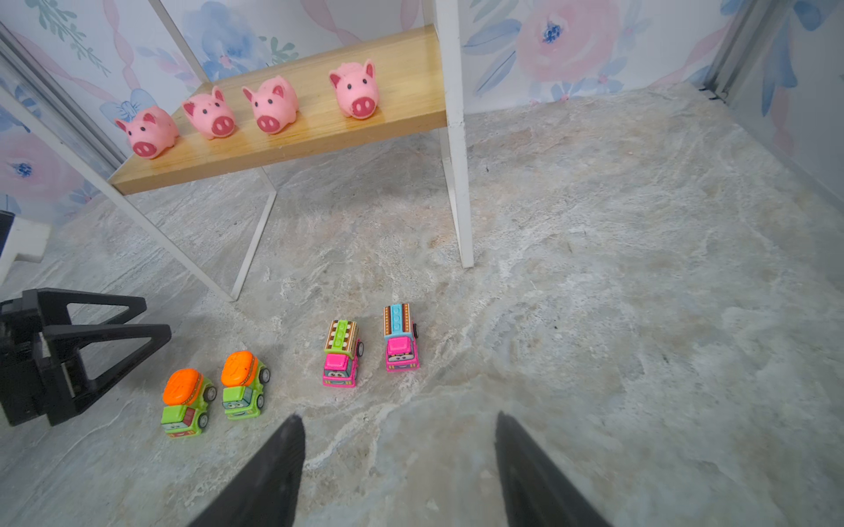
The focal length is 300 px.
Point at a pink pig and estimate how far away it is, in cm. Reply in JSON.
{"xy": [353, 77], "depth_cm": 20.3}
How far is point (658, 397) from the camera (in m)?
0.22
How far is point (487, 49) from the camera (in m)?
0.48
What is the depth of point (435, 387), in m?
0.26
